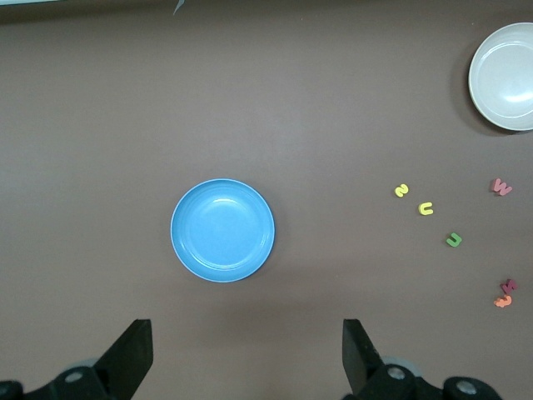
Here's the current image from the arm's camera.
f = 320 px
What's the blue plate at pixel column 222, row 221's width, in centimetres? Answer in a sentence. The breadth of the blue plate at pixel column 222, row 221 is about 19.7 cm.
